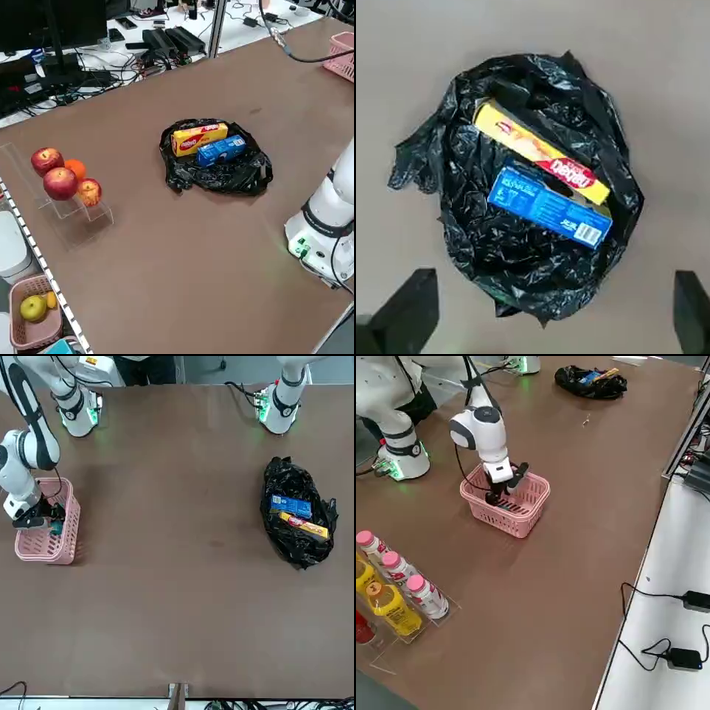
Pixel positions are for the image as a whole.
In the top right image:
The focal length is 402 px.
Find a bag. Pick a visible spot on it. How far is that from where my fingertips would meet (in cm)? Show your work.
Where the fingertips would meet: pixel (558, 277), depth ≈ 15.6 cm
Bag: pixel (517, 250), depth ≈ 63.7 cm
Forward = object depth - fingertip depth = 63.7 - 15.6 = 48.1 cm
Right of the fingertips ≈ -9.1 cm
Down from the fingertips ≈ 11.4 cm
Straight-line distance = √(forward² + right² + down²) = √(48.1² + (-9.1)² + 11.4²) = 50.3 cm
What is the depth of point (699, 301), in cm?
11.5
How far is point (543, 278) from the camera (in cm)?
60.1
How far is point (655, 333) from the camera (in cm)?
71.9
